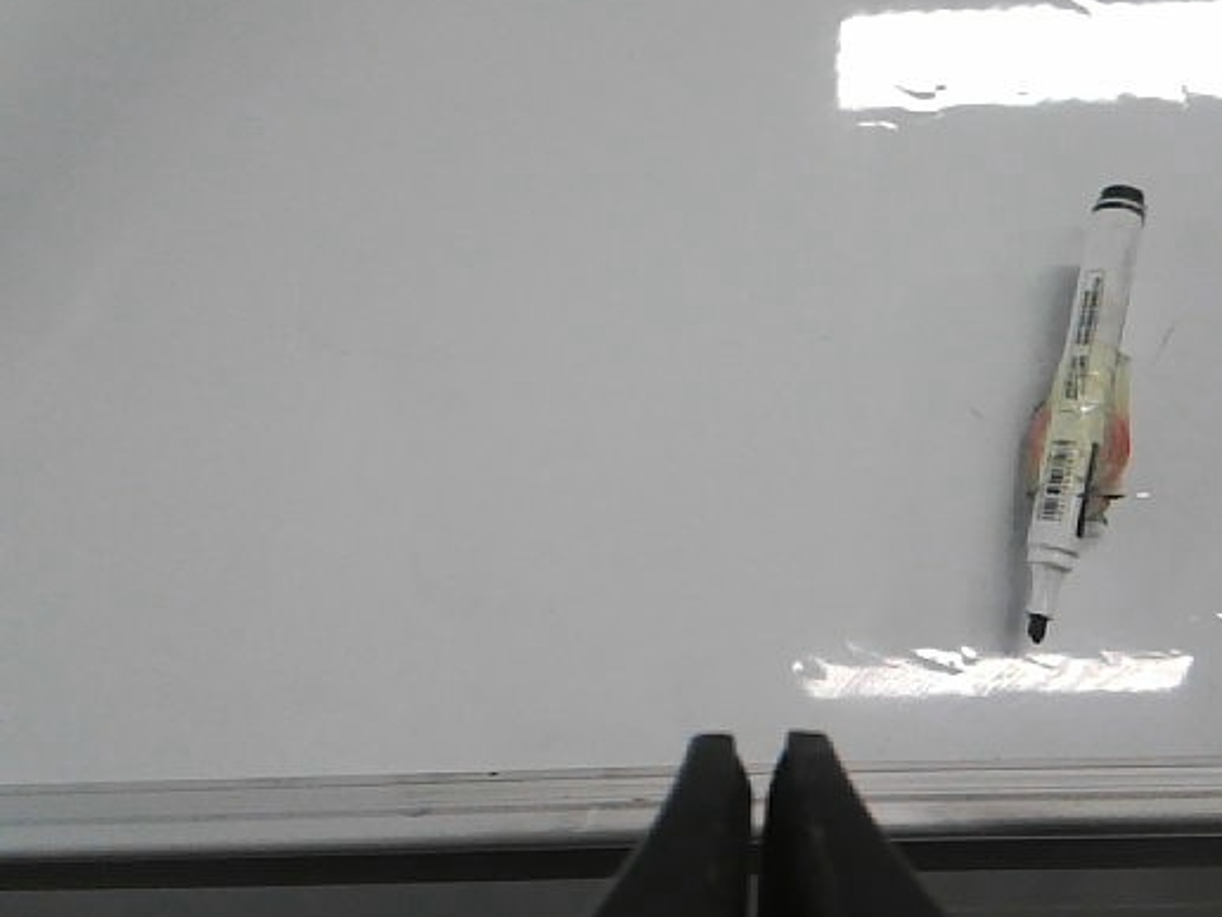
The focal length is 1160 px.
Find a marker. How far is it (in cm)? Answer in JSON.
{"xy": [1081, 427], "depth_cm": 33.4}
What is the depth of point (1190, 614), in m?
0.340
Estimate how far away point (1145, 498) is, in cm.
34.8
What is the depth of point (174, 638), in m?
0.335
